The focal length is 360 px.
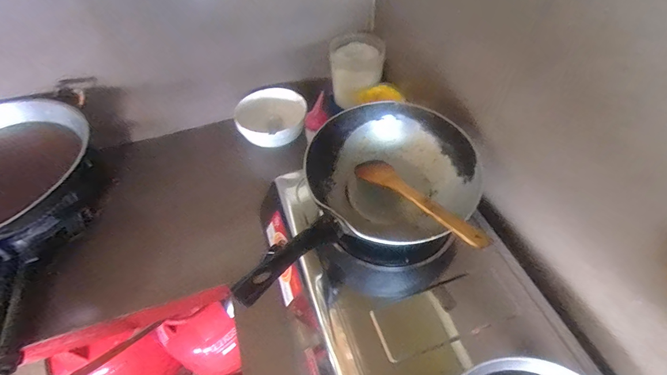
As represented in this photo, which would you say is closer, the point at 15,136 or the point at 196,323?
the point at 15,136

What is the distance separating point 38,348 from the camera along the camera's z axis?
2.166 feet

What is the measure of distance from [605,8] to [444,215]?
0.298 metres

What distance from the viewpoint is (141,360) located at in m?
1.126

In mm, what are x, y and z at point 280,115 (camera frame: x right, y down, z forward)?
(-145, -197, 972)

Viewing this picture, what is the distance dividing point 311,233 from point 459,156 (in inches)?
12.17

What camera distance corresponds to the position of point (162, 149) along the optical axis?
101.4 centimetres

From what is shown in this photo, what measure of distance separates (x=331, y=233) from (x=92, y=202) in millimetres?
633

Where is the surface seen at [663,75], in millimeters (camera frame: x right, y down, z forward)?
(307, -104, 332)

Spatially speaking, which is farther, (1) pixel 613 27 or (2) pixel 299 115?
(2) pixel 299 115

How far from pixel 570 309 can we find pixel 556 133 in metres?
0.259

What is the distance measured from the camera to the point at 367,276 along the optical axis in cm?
64.7

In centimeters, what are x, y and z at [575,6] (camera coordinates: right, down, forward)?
(27.3, -20.4, 40.3)

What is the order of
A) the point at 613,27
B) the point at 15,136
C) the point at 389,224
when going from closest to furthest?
the point at 613,27, the point at 389,224, the point at 15,136

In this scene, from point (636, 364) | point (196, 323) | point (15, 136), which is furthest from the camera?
point (196, 323)

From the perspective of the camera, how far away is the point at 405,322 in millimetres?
632

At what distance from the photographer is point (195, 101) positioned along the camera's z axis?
1.034 metres

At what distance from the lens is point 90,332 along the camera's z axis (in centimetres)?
68.9

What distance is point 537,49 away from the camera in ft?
1.552

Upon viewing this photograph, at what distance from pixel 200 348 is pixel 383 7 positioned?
111.4 cm

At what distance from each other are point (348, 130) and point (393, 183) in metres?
0.139

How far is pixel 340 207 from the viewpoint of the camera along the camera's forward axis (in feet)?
2.018

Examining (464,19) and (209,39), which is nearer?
(464,19)
